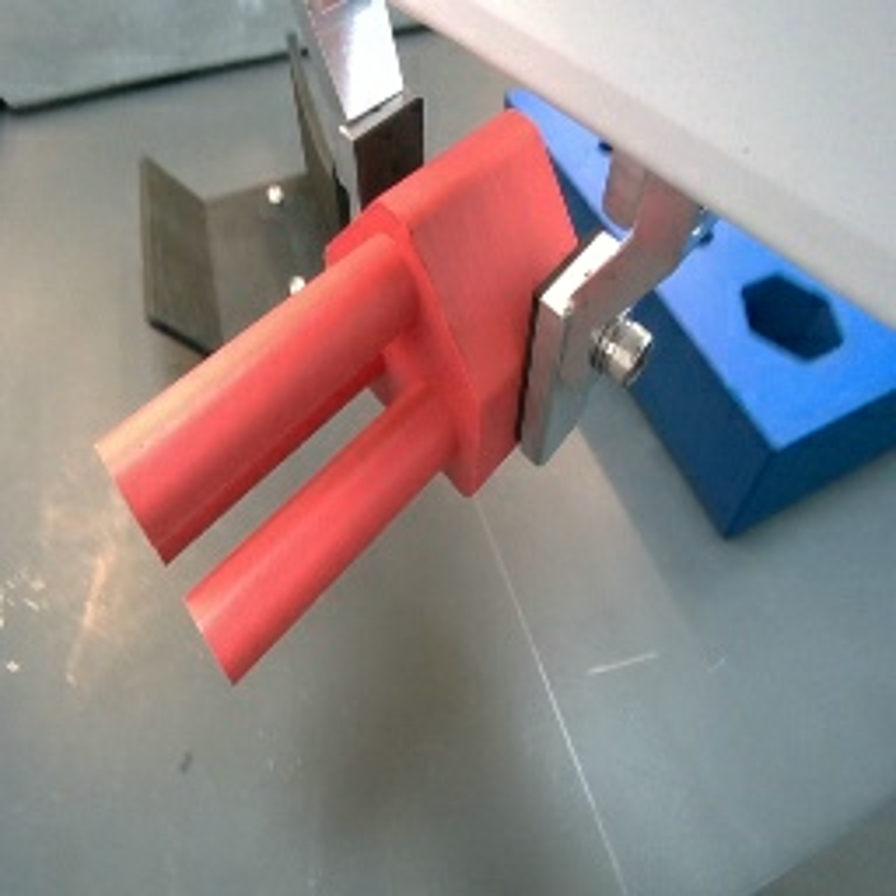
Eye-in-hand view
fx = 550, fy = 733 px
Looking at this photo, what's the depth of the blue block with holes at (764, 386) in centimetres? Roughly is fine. The camera is 22 cm from the blue block with holes at (764, 386).
